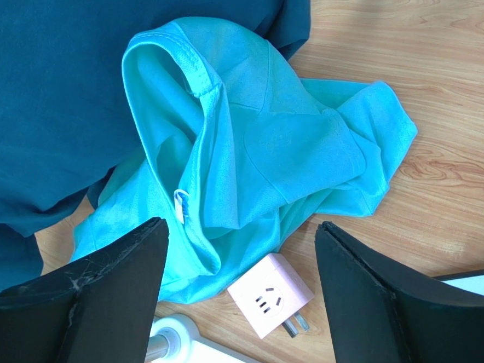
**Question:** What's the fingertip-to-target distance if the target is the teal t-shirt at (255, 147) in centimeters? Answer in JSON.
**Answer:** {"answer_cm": 18.4}

